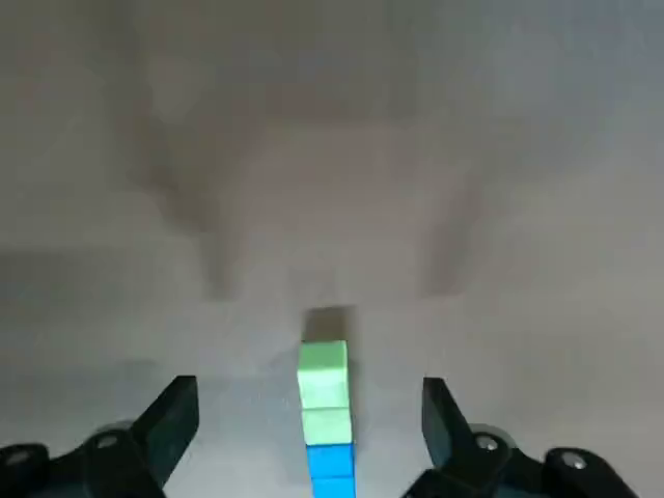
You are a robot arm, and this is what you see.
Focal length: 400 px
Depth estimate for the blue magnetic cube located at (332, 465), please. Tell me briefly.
About 17.7 centimetres.
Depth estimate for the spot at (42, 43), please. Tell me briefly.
About 13.1 centimetres.
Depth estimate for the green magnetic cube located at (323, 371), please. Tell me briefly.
About 15.9 centimetres.
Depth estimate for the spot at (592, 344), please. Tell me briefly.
About 17.8 centimetres.
